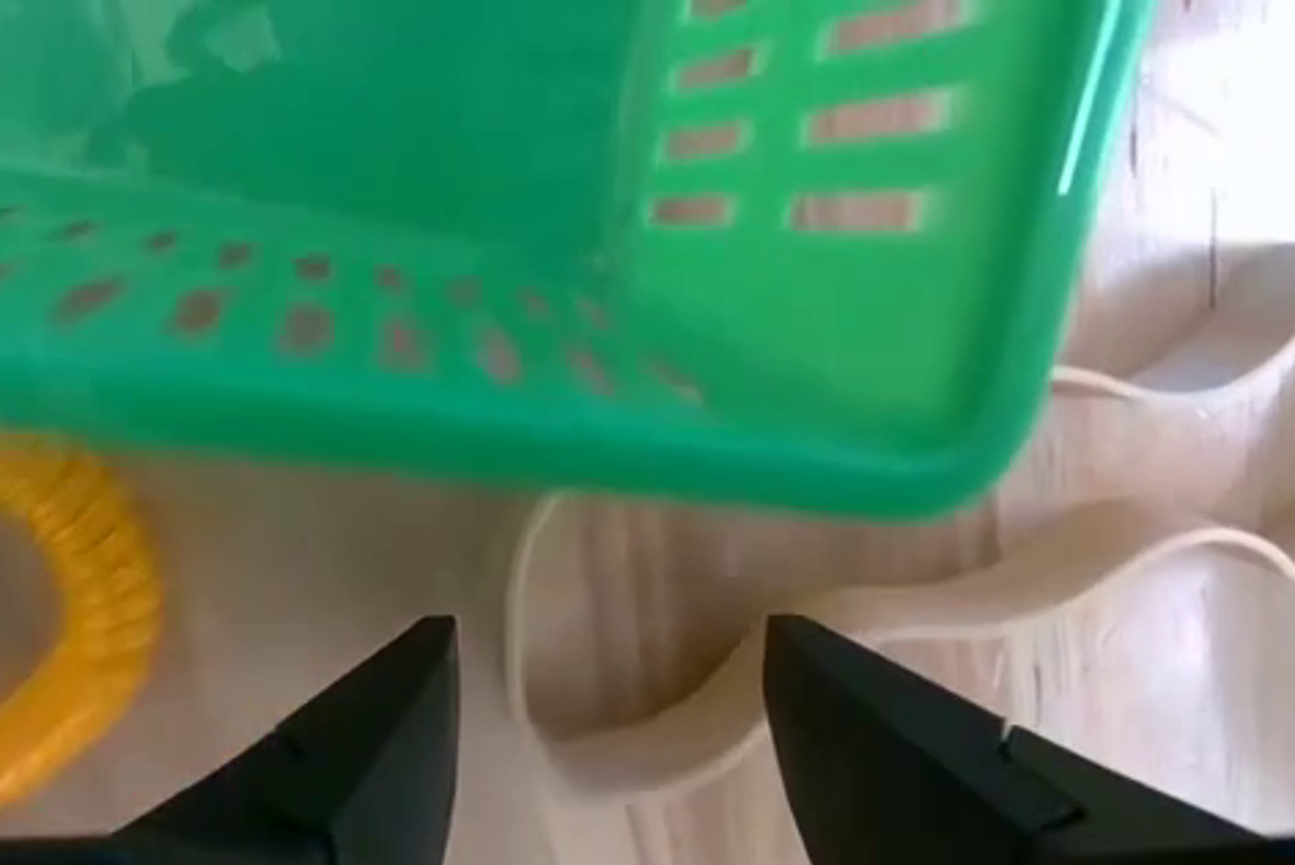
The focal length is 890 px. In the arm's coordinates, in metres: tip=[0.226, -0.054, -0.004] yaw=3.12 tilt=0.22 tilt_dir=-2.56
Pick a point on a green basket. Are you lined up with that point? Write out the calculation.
Green basket: at (646, 245)
Spot straight below the gripper: (607, 606)
Error right in the picture ≈ 0.002 m
Error up in the picture ≈ 0.047 m
Picture right, in the arm's axes = (cos(yaw), sin(yaw)) = (cos(3.12), sin(3.12)) = (-1.000, 0.022)
Picture up, in the arm's axes = (-sin(yaw), cos(yaw)) = (-0.022, -1.000)
Move = error right × picture right + error up × picture up = 0.002 × (-1.000, 0.022) + 0.047 × (-0.022, -1.000) = (-0.003, -0.047) m
Target = tip + move = (0.226, -0.054) + (-0.003, -0.047) = (0.223, -0.101) m
Length of the move = √((-0.003)² + (-0.047)²) = 0.047 m
Lined up (within 0.02 m)? 0.047 ≥ 0.02, so no
